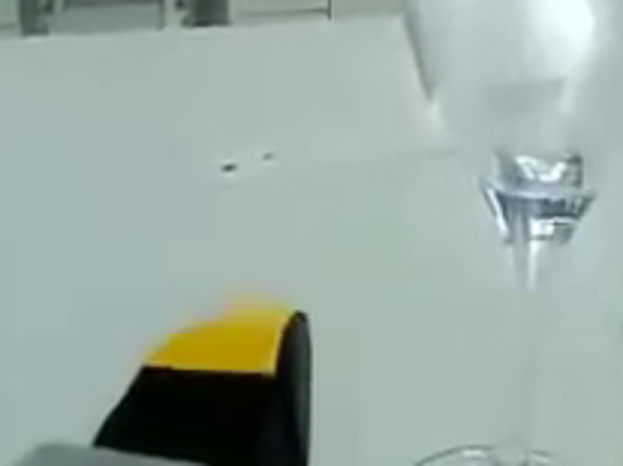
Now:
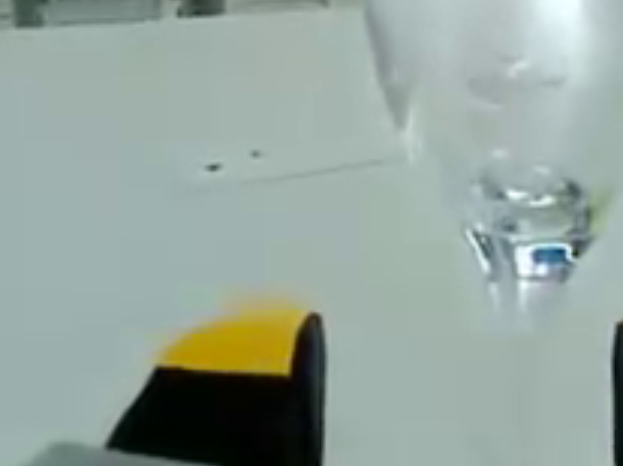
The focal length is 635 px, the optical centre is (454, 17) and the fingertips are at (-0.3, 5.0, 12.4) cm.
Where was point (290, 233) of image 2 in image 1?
[302, 226]
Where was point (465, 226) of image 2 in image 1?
[485, 187]
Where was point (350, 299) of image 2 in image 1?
[362, 284]
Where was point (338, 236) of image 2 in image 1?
[349, 228]
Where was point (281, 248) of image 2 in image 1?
[290, 243]
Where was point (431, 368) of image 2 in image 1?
[443, 344]
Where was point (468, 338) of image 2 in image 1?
[481, 307]
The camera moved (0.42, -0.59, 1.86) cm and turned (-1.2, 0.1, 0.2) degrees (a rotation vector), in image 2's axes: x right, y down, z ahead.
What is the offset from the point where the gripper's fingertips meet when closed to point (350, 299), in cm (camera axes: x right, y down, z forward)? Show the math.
Match in image 1: (362, 284)
Lens distortion: too large to triangulate
Depth ≈ 26.0 cm
Right of the camera ≈ -4.6 cm
Down from the camera ≈ 12.5 cm
Offset = (right, down, depth) − fingertips = (-4.6, 12.5, 26.0) − (-0.3, 5.0, 12.4) = (-4.3, 7.5, 13.6) cm
Between the fingers? no
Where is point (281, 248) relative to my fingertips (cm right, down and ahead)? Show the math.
Match in image 1: (290, 243)
Lens distortion: too large to triangulate
Depth ≈ 30.1 cm
Right of the camera ≈ -8.9 cm
Down from the camera ≈ 11.8 cm
Offset = (right, down, depth) − fingertips = (-8.9, 11.8, 30.1) − (-0.3, 5.0, 12.4) = (-8.6, 6.8, 17.7) cm
Between the fingers? no
